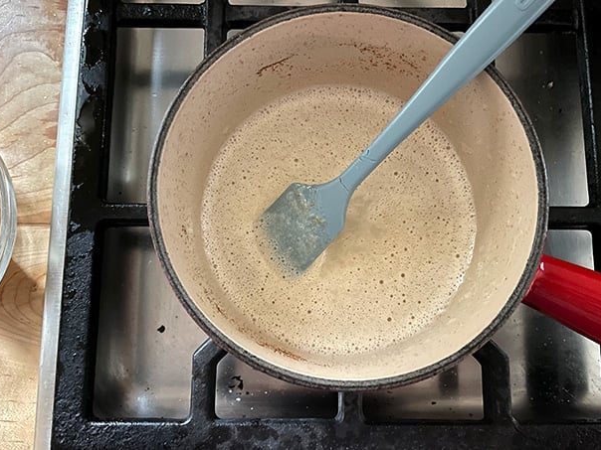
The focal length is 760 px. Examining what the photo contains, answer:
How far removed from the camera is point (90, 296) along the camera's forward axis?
0.57 meters

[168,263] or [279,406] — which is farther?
[279,406]

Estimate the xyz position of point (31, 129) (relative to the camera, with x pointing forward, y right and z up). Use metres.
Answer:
(0.63, -0.22, 0.08)

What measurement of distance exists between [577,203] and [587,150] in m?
0.06

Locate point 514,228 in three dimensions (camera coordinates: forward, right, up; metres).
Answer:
(0.53, 0.15, 0.00)

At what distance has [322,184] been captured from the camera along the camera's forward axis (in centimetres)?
59

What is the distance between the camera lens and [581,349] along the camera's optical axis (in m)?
0.61

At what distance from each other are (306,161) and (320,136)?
25 millimetres

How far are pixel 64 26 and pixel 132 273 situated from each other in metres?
0.22

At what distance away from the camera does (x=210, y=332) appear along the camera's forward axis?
0.47 meters

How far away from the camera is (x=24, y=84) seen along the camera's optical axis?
2.10 feet

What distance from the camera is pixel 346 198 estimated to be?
0.56 metres

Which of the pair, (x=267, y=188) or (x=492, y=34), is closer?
(x=492, y=34)

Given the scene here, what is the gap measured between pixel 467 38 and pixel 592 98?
18cm

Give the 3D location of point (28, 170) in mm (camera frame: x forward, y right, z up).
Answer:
(625, -222, 45)

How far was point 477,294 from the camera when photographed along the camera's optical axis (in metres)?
0.55

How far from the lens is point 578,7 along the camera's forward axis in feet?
2.02

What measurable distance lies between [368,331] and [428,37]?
0.22 meters

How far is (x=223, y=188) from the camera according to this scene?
61 centimetres

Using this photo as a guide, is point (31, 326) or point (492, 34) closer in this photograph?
point (492, 34)

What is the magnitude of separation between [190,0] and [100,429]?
1.20 ft
